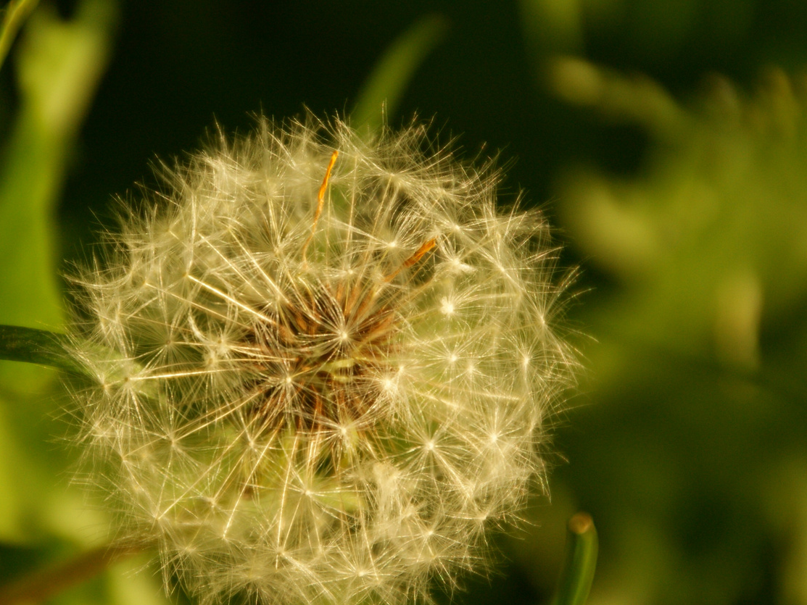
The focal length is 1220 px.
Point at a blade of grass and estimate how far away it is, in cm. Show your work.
Position in the image: (396, 72)
Edges: (356, 129), (437, 15)
Size in pixels = √((437 − 356)² + (129 − 15)²) = 140 px
True size ≈ 1.6 cm
Depth = focal length × true size / size in pixels = 1220 × 1.6 / 140 = 13.9 cm
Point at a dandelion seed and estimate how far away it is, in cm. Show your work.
Position in the image: (325, 368)
Edges: (251, 601), (396, 132)
Size in pixels = √((396 − 251)² + (601 − 132)²) = 491 px
True size ≈ 4.2 cm
Depth = focal length × true size / size in pixels = 1220 × 4.2 / 491 = 10.4 cm
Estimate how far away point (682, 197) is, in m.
0.157
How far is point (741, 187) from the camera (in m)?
0.156
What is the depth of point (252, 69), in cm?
15.5
